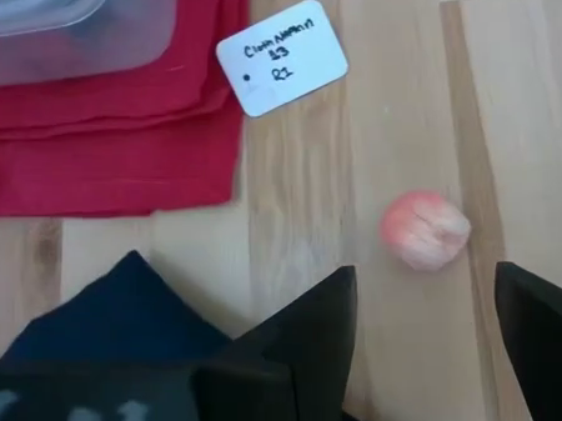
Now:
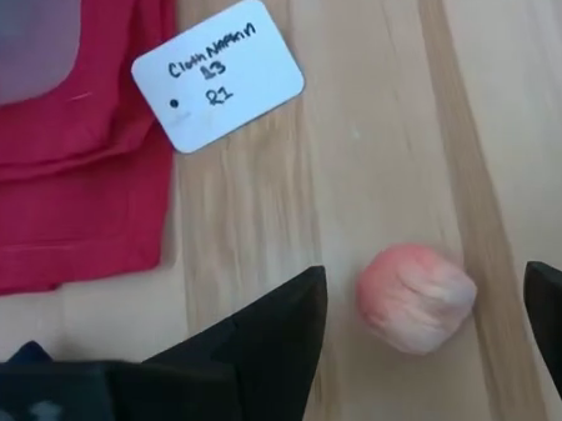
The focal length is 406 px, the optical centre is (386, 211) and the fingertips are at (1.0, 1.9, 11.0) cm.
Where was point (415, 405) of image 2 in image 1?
[421, 312]
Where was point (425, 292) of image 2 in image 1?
[432, 224]
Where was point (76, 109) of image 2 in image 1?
[173, 77]
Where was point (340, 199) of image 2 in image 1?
[371, 157]
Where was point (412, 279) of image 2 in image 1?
[424, 215]
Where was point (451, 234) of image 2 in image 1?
[454, 189]
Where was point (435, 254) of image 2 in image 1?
[441, 200]
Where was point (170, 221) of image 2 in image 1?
[238, 168]
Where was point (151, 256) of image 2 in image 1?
[224, 194]
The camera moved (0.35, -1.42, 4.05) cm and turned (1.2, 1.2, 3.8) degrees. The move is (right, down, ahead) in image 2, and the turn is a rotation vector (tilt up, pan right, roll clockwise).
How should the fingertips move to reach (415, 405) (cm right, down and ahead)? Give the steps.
In image 1: (421, 312)
Lens distortion: small
With the camera's turn undone = (421, 312) rotated by (-1.2, -1.2, -3.8) degrees = (420, 319)
Parallax in y = 319 − 405 = -86 px
Pixels from centre = 319 − 211 = 108 px
Depth = (focal length × move down − pixels from centre × move ahead) ÷ parallax = (406 × (-1.42) − 108 × 4.05) ÷ (-86) = (-576.52 − 437.4) ÷ (-86) = -1013.92 ÷ (-86) = 11.8 cm
Right of the camera = (x − centre x) × depth ÷ focal length = (415 − 386) × 11.8 ÷ 406 = 0.8 cm
Down from the camera = (y − centre y) × depth ÷ focal length = (405 − 211) × 11.8 ÷ 406 = 5.6 cm
Offset = (right, down, depth) − fingertips = (0.8, 5.6, 11.8) − (1.0, 1.9, 11.0) = (-0.2, 3.7, 0.8) cm
Between the fingers? no
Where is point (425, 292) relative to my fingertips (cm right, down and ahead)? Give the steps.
In image 1: (432, 224)
Lens distortion: small
With the camera's turn undone = (432, 224) rotated by (-1.2, -1.2, -3.8) degrees = (424, 230)
Parallax in y = 230 − 292 = -62 px
Pixels from centre = 230 − 211 = 19 px
Depth = (focal length × move down − pixels from centre × move ahead) ÷ parallax = (406 × (-1.42) − 19 × 4.05) ÷ (-62) = (-576.52 − 76.95) ÷ (-62) = -653.47 ÷ (-62) = 10.5 cm
Right of the camera = (x − centre x) × depth ÷ focal length = (425 − 386) × 10.5 ÷ 406 = 1.0 cm
Down from the camera = (y − centre y) × depth ÷ focal length = (292 − 211) × 10.5 ÷ 406 = 2.1 cm
Offset = (right, down, depth) − fingertips = (1.0, 2.1, 10.5) − (1.0, 1.9, 11.0) = (0.0, 0.2, -0.5) cm
Between the fingers? yes
